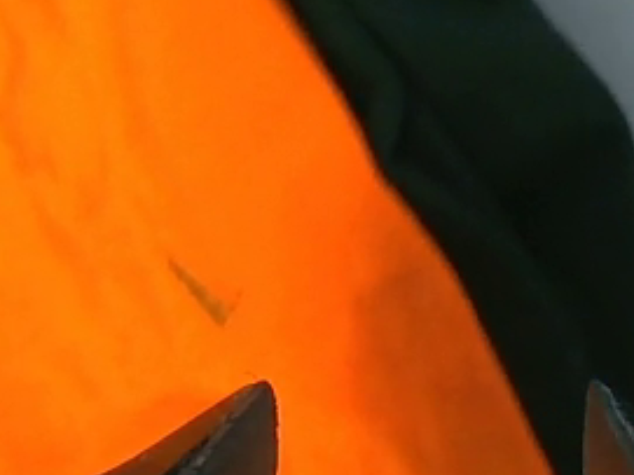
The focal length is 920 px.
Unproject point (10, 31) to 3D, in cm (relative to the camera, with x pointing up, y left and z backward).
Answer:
(4.1, 6.1, -19.9)

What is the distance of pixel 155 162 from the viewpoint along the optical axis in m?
0.190

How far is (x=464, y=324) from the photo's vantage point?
0.160m

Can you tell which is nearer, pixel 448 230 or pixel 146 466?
pixel 146 466

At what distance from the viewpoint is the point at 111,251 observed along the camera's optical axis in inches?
8.18

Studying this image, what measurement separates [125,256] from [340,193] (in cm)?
6.2

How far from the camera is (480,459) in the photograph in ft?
0.542

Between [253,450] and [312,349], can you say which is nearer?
[253,450]

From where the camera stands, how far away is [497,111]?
0.513 feet

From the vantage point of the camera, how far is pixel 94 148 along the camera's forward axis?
199 mm

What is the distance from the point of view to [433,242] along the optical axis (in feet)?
0.531

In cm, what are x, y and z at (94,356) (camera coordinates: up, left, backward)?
(-2.7, 4.9, -21.4)

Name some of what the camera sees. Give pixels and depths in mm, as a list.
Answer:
- black shirt [466,43]: 155 mm

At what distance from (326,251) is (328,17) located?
0.042 meters

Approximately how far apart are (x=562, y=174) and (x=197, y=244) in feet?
0.250

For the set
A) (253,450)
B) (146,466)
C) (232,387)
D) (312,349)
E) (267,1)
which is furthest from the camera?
(232,387)

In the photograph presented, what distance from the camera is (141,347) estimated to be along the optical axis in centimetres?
21.1

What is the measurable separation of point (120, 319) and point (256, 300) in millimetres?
38
